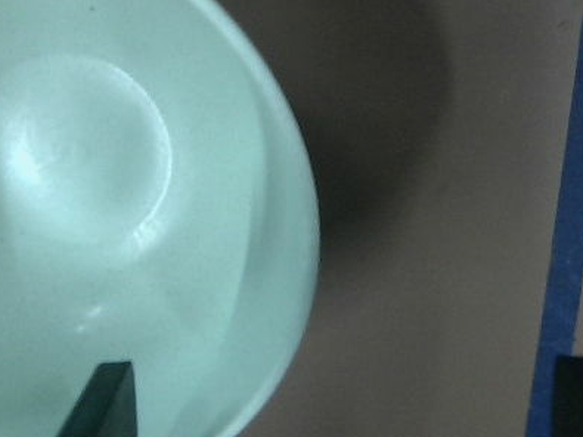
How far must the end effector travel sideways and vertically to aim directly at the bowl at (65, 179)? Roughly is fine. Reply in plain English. Shift 7 cm left and 4 cm up.
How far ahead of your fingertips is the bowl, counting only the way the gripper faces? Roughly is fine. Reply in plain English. Close to 3 cm.
